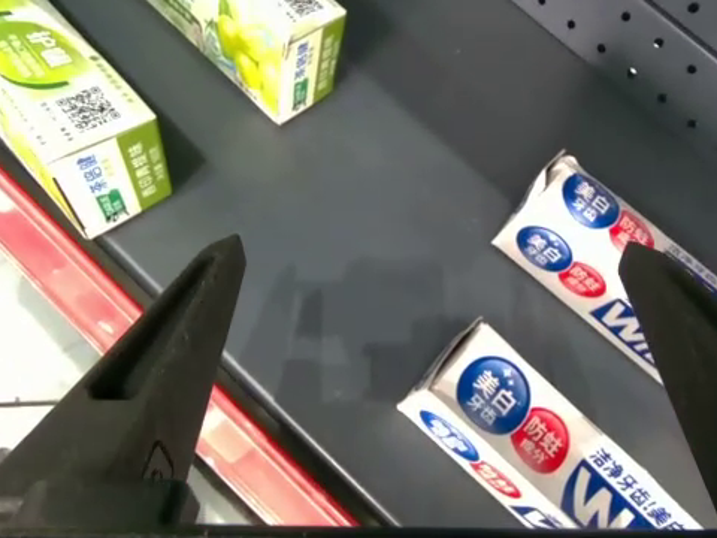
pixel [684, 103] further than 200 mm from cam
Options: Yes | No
Yes
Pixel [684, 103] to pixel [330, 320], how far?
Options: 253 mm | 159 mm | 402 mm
253 mm
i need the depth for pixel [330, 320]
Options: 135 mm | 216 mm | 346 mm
216 mm
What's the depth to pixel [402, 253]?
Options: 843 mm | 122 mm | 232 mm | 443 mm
232 mm
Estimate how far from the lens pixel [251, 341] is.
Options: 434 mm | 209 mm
209 mm
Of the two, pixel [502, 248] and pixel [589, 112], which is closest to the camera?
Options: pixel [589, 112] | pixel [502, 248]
pixel [502, 248]
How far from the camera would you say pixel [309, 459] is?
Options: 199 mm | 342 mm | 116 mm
199 mm
